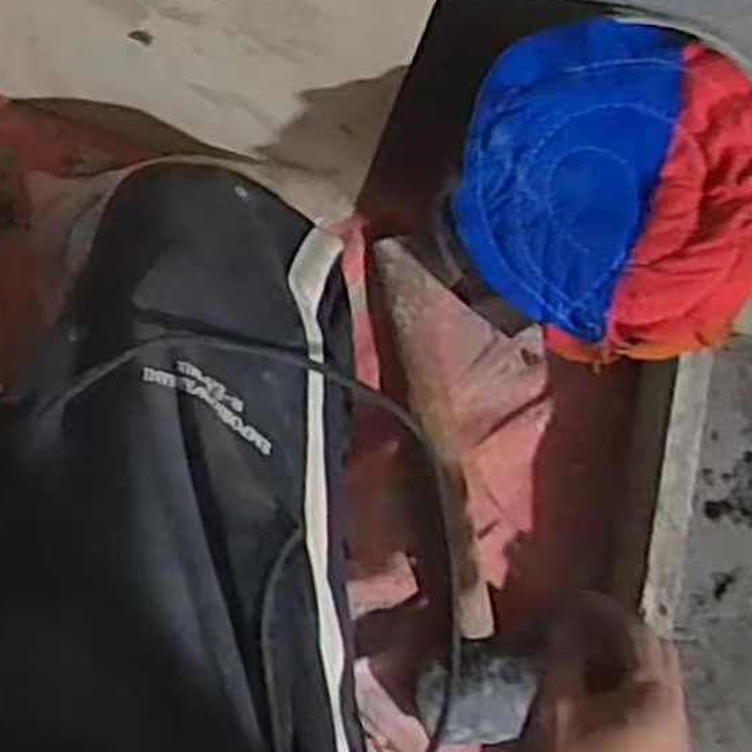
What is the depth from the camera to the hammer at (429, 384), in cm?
70.3
